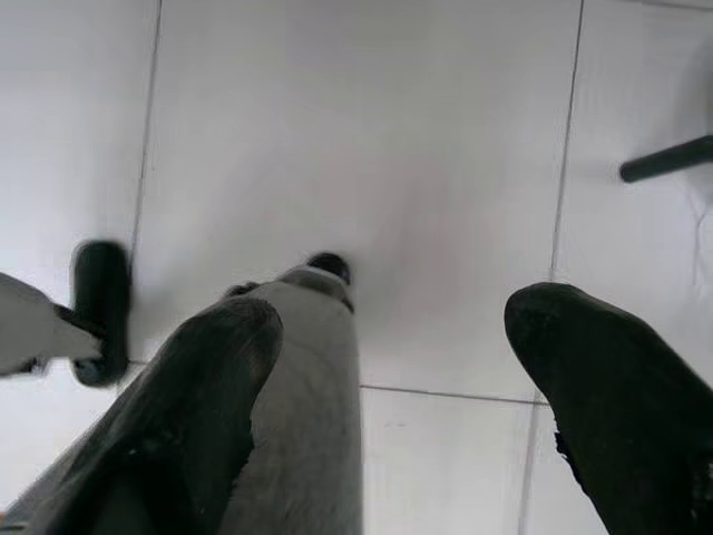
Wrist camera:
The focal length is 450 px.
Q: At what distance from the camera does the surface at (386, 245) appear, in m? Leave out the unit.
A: 0.589
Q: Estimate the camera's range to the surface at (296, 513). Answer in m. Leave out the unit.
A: 0.091
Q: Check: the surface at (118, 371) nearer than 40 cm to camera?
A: no
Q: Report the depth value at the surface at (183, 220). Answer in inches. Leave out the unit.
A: 23.2
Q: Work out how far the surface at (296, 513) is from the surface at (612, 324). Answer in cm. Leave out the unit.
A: 7.0
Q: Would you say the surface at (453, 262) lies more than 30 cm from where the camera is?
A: yes
